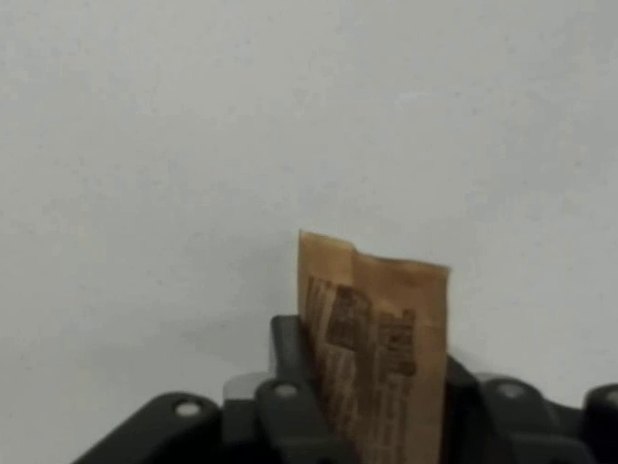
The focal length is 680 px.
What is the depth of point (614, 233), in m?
0.156
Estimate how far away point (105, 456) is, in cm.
10.7
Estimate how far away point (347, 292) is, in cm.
13.9
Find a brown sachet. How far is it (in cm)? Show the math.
Position in the image: (383, 363)
Endpoints: (316, 372), (446, 374)
Size in pixels = √((446 − 316)² + (374 − 372)²) = 130 px
Physical size ≈ 2.6 cm
Distance from the camera = focal length × physical size / size in pixels = 680 × 2.6 / 130 = 13.6 cm
